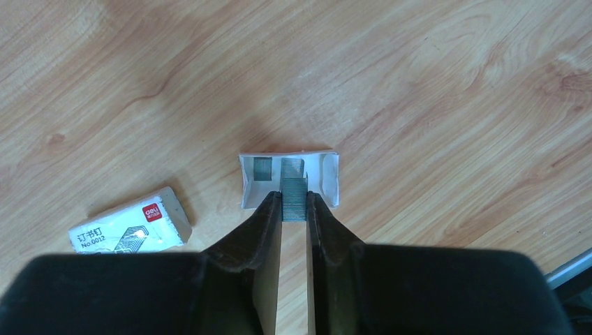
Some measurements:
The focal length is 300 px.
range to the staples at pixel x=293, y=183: 16 cm
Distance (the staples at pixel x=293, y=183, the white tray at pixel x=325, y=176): 2 cm
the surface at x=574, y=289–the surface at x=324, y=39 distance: 24 cm
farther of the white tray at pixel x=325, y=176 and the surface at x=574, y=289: the surface at x=574, y=289
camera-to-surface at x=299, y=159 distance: 17 cm
